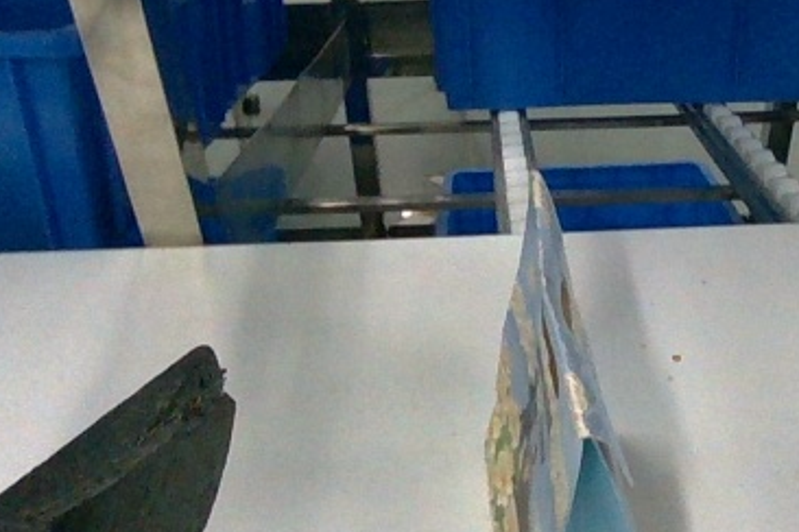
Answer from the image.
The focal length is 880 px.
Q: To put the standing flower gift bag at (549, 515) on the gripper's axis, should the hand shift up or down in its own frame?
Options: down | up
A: down
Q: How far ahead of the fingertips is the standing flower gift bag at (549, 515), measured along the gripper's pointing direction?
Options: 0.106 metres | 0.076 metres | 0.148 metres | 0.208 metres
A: 0.106 metres
